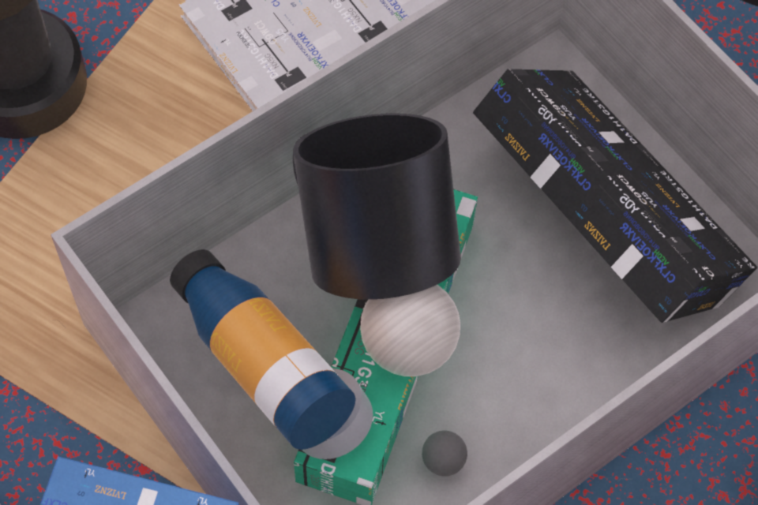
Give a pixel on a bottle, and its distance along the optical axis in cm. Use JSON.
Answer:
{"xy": [263, 351], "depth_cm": 84.6}

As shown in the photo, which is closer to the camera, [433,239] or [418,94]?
[433,239]

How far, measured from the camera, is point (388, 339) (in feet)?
2.846

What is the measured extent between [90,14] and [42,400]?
0.282 meters

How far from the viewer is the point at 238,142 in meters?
0.902

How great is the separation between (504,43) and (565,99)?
79 millimetres

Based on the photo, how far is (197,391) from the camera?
3.093ft

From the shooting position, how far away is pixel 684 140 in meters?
1.006

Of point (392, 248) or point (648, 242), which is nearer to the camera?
point (392, 248)

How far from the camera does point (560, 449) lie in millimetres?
812

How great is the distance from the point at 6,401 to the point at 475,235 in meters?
0.306

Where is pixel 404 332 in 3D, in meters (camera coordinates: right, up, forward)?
(0.014, -0.044, 0.864)

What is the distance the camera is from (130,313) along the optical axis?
965 mm

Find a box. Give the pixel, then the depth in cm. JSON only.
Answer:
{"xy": [614, 192], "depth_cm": 91.7}

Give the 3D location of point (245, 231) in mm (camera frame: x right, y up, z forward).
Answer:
(-85, 13, 992)

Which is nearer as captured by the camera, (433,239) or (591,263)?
(433,239)

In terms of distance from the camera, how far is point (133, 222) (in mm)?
895

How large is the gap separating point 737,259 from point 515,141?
0.497 feet

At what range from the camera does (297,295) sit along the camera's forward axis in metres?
0.973
